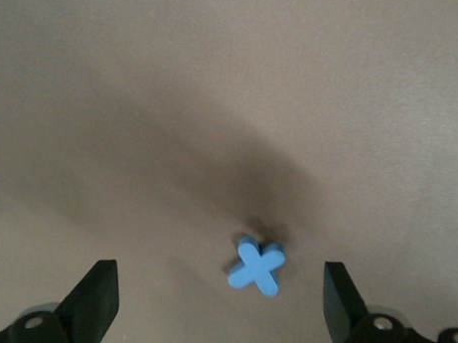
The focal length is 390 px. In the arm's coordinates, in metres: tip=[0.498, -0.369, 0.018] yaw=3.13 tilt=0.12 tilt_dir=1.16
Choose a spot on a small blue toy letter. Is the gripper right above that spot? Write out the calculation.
Small blue toy letter: at (257, 264)
Going straight down, the gripper lands at: (225, 259)
Gap right in the image ≈ 0.016 m
Gap up in the image ≈ 0.001 m
Image right, in the arm's axes = (cos(yaw), sin(yaw)) = (cos(3.13), sin(3.13)) = (-1.000, 0.012)
Image up, in the arm's axes = (-sin(yaw), cos(yaw)) = (-0.012, -1.000)
Move = gap right × image right + gap up × image up = 0.016 × (-1.000, 0.012) + 0.001 × (-0.012, -1.000) = (-0.016, -0.001) m
New position = tip + move = (0.498, -0.369) + (-0.016, -0.001) = (0.482, -0.370) m
Length of the move = √((-0.016)² + (-0.001)²) = 0.016 m
Lined up (within 0.02 m)? 0.016 < 0.02, so yes
